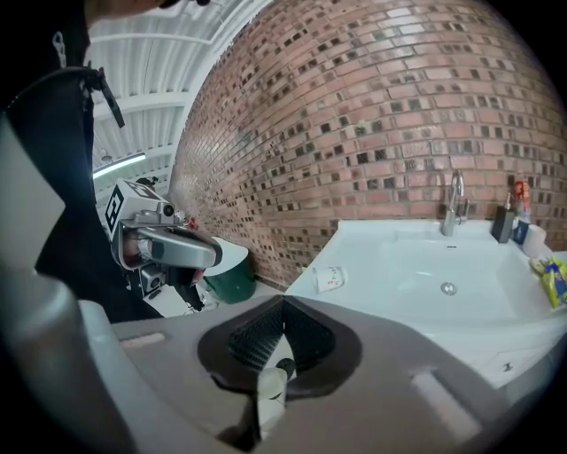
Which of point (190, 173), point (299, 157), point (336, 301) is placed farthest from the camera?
point (190, 173)

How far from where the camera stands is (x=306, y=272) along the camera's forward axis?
0.432 m

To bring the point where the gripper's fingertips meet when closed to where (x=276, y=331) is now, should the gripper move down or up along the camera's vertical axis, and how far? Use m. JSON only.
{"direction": "down", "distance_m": 0.033}

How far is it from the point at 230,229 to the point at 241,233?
0.802ft

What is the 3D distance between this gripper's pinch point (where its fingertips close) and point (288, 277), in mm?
1251

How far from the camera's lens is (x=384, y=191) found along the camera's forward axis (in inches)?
20.08

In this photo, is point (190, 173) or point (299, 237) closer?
point (299, 237)

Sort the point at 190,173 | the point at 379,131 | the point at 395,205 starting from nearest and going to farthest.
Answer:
the point at 379,131
the point at 395,205
the point at 190,173

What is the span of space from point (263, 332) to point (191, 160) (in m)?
2.410

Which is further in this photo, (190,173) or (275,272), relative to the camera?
(190,173)

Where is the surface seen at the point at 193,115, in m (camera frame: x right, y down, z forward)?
(-1.165, -1.419, 1.230)

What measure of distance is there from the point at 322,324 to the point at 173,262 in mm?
159

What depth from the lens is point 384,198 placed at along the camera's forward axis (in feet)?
1.698

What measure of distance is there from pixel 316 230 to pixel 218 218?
1.515m

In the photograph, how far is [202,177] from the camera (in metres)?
1.658

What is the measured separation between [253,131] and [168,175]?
4574 millimetres

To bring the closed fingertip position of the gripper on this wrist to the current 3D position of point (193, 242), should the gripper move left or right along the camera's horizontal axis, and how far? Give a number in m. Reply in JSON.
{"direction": "left", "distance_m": 0.095}

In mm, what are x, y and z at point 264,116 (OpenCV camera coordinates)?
(-128, -701, 713)

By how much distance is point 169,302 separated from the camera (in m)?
1.766

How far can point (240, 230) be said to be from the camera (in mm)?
1503

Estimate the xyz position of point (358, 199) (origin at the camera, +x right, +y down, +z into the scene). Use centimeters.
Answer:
(35.9, -12.9, 60.1)

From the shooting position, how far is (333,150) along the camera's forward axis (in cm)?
57.4

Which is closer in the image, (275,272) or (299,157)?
(299,157)

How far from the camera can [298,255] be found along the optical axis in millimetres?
1043

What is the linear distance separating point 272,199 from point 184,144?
2.052 m

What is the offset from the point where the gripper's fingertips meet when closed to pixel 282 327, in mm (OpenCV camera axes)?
(5, 35, -6)

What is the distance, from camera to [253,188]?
1.054m
